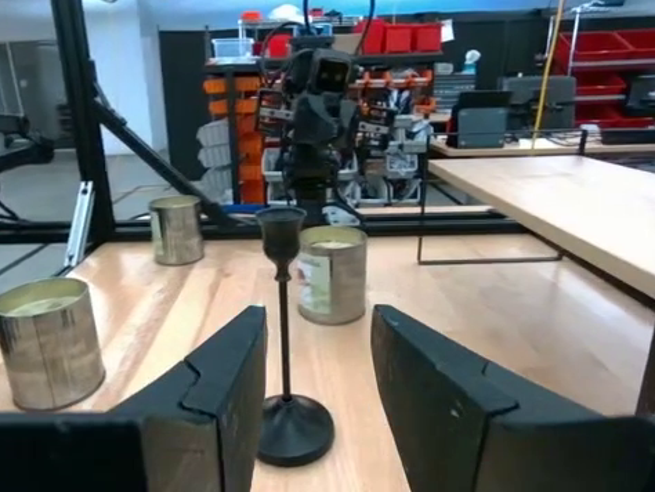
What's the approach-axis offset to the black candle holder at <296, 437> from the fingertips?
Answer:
5.9 in.
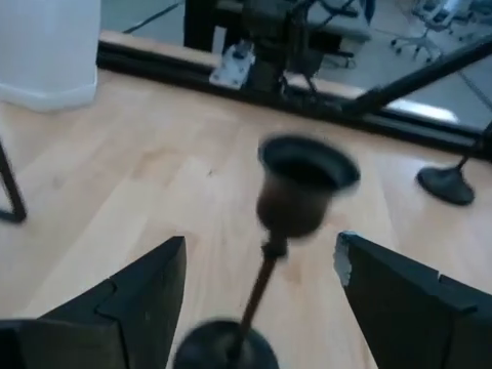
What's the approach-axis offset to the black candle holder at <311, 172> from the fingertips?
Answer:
0.3 in.
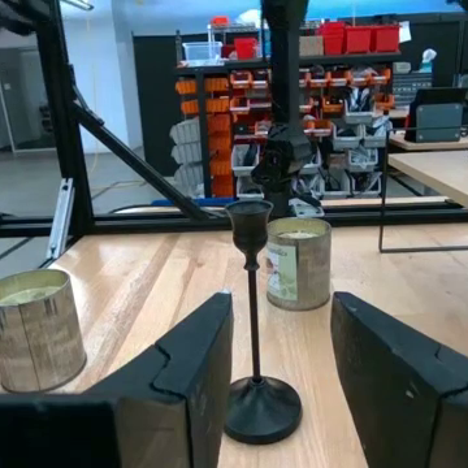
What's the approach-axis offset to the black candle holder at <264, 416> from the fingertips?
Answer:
5.9 in.
